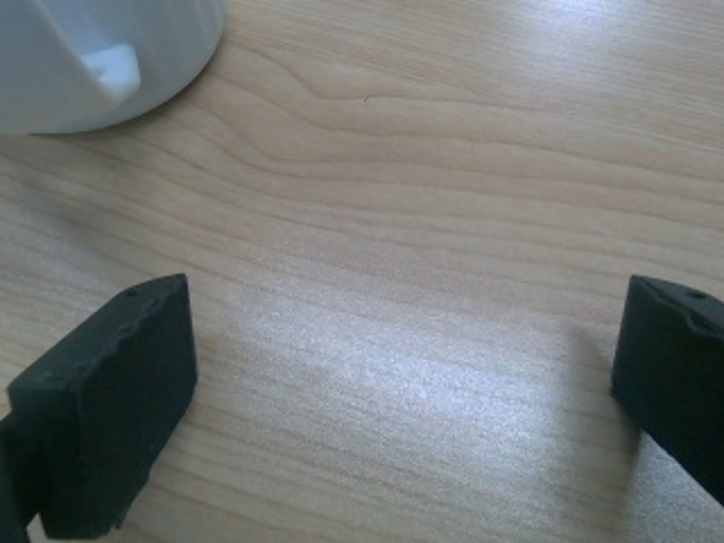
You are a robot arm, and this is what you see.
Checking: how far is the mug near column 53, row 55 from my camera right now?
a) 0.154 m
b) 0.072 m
b)
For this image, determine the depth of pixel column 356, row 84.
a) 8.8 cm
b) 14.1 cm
b)
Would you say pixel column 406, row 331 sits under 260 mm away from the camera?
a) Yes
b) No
a)
